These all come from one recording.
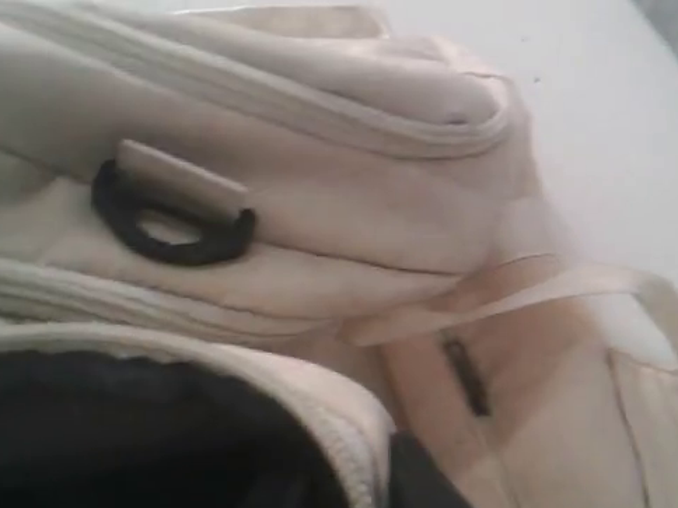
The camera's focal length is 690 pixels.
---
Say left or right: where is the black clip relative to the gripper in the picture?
left
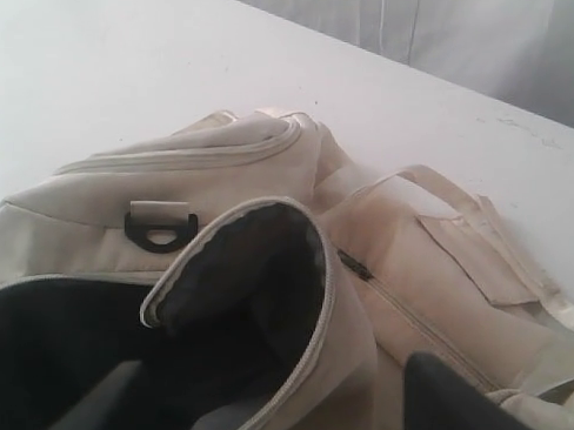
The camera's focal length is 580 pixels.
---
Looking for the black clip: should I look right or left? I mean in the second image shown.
left
